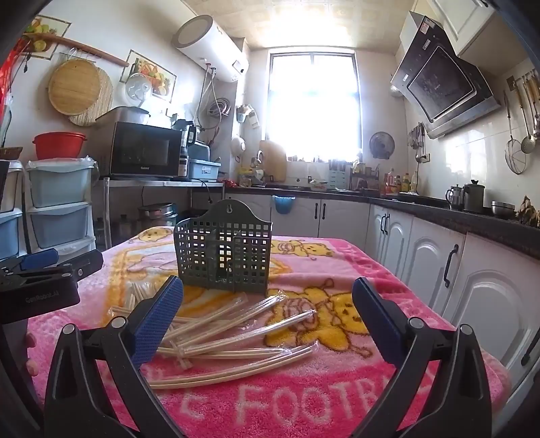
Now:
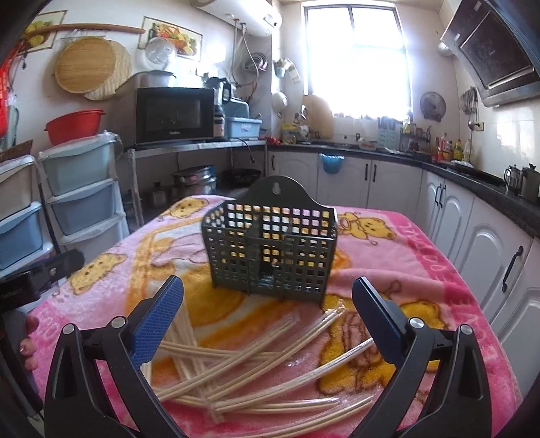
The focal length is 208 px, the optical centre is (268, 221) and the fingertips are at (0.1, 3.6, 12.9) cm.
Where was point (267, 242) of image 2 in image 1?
[222, 250]
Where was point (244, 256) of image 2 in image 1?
[204, 263]
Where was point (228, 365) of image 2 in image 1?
[193, 325]
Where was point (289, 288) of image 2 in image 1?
[239, 282]
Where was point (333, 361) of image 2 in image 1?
[275, 324]
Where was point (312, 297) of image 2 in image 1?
[257, 289]
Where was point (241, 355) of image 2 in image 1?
[203, 320]
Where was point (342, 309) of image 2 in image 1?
[282, 296]
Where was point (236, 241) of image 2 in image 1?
[198, 251]
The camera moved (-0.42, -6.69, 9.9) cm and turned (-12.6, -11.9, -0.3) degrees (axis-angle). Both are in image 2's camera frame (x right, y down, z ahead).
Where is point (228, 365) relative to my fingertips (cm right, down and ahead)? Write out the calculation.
Match in image 1: (193, 325)
Lens distortion: too large to triangulate
Depth ≈ 17.1 cm
Right of the camera ≈ -4.0 cm
Down from the camera ≈ 14.7 cm
Offset = (right, down, depth) - fingertips = (-4.0, 14.7, 17.1) - (0.1, 3.6, 12.9) = (-4.1, 11.1, 4.2) cm
Between the fingers? no
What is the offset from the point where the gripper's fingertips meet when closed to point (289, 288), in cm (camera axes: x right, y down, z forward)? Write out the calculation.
Match in image 1: (239, 282)
Lens distortion: small
Corrected for the turn = (239, 282) rotated by (12.6, 11.9, 0.3) degrees = (283, 234)
Parallax in y = 234 - 288 = -54 px
Pixels from centre = 234 - 221 = 13 px
Depth = (focal length · move down - pixels from centre · move ahead) / parallax = (208 · (-6.69) - 13 · 9.9) / (-54) = (-1391.52 - 128.7) / (-54) = -1520.22 / (-54) = 28.2 cm
Right of the camera ≈ 3.1 cm
Down from the camera ≈ 9.5 cm
Offset = (right, down, depth) - fingertips = (3.1, 9.5, 28.2) - (0.1, 3.6, 12.9) = (3.0, 5.9, 15.3) cm
Between the fingers? no
